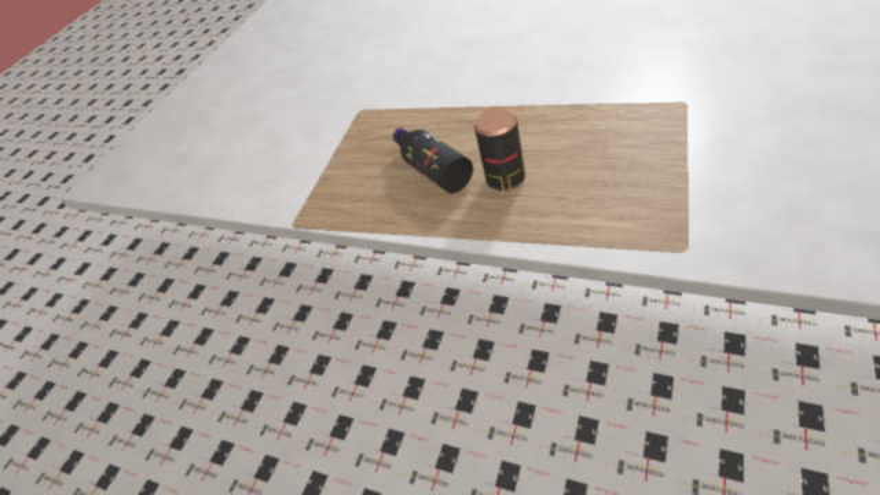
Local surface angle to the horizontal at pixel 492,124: 1°
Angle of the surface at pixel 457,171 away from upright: 0°
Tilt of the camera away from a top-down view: 43°
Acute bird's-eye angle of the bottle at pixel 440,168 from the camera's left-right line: 52°
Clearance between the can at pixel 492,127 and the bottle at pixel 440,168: 1.7 cm
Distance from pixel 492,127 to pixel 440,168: 11.4 cm
